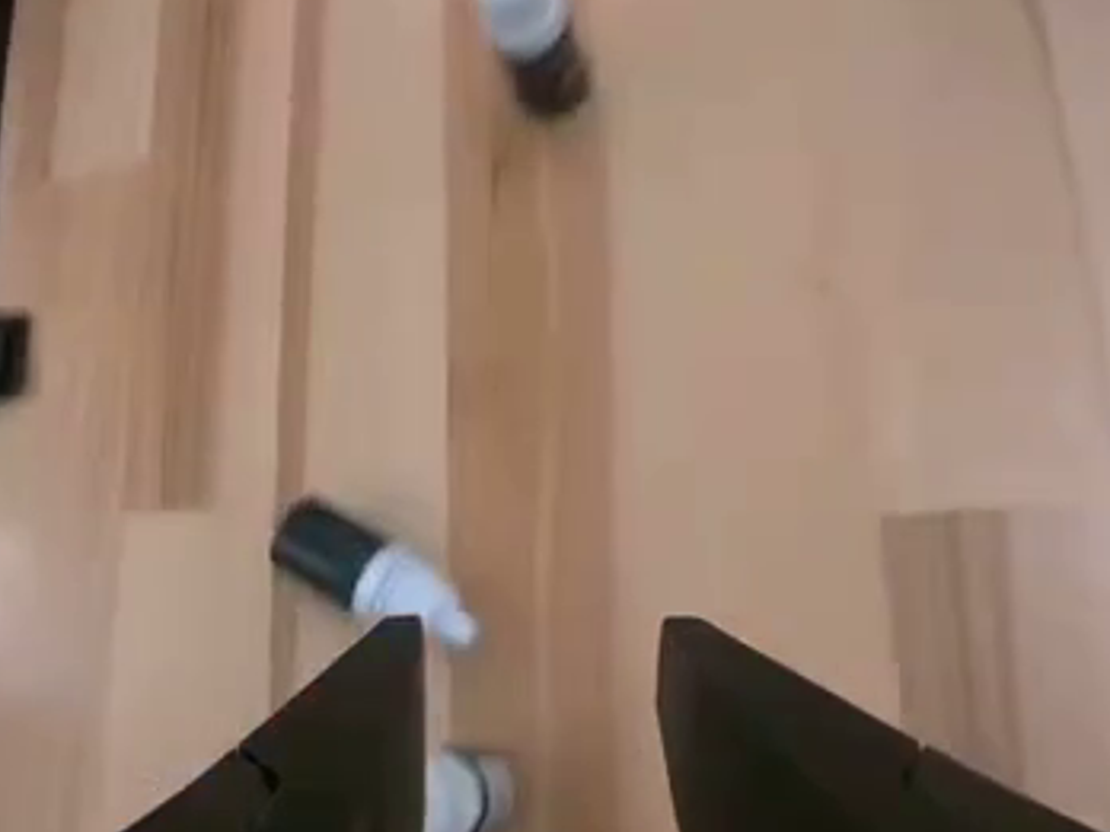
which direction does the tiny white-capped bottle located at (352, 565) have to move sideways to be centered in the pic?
right

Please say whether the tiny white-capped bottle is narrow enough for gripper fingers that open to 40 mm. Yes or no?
yes

